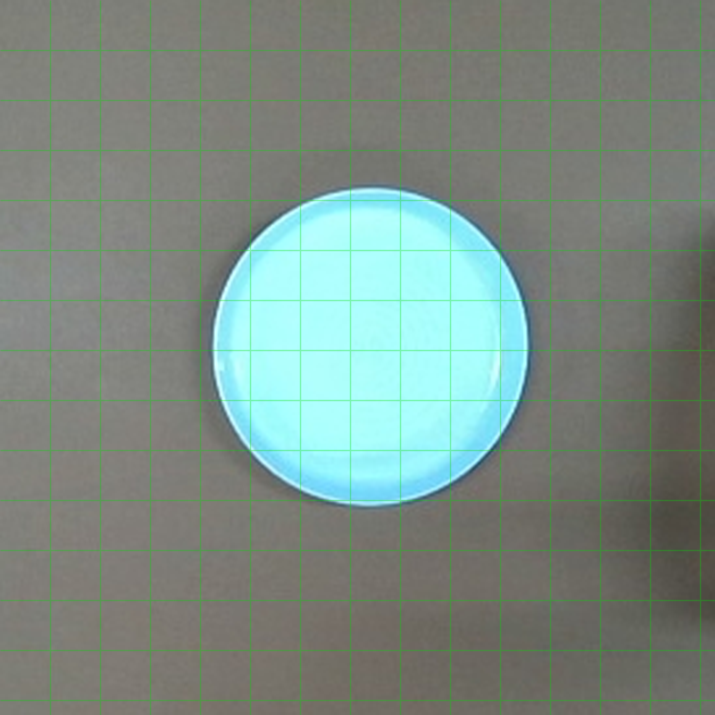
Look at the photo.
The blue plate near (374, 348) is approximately 188mm in width.
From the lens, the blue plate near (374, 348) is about 611mm away.
